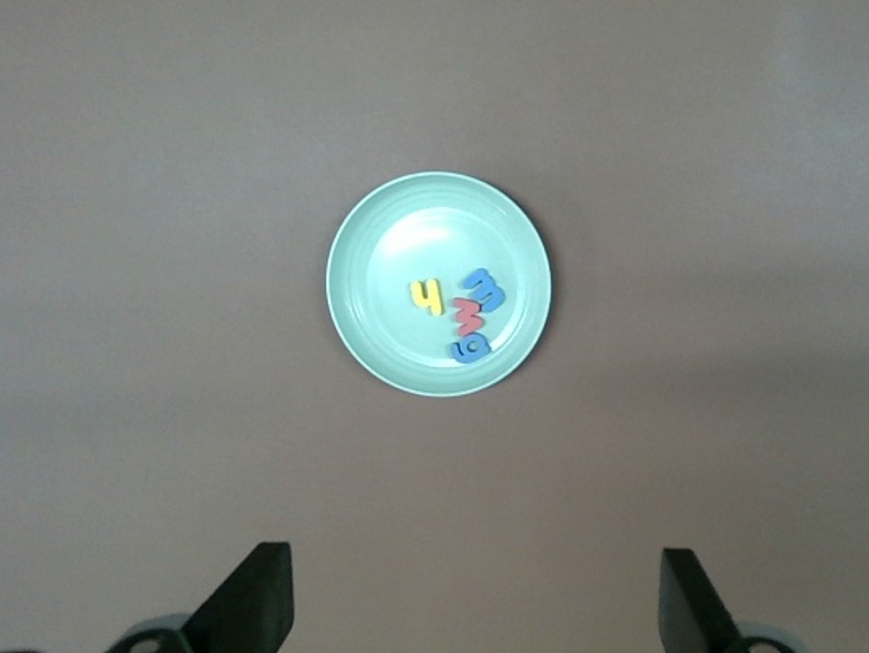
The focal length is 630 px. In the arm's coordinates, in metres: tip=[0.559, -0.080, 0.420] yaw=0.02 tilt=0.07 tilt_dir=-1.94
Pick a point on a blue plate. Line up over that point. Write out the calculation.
Blue plate: pixel (438, 272)
Spot straight below the gripper: (518, 340)
Gap right in the picture ≈ -0.073 m
Gap up in the picture ≈ 0.062 m
Picture right, in the arm's axes = (cos(yaw), sin(yaw)) = (cos(0.02), sin(0.02)) = (1.000, 0.020)
Picture up, in the arm's axes = (-sin(yaw), cos(yaw)) = (-0.020, 1.000)
Move = gap right · picture right + gap up · picture up = -0.073 · (1.000, 0.020) + 0.062 · (-0.020, 1.000) = (-0.074, 0.061) m
Target = tip + move = (0.559, -0.080) + (-0.074, 0.061) = (0.485, -0.019) m
Length of the move = √((-0.074)² + 0.061²) = 0.096 m
Already lined up (within 0.02 m)? 0.096 ≥ 0.02, so no
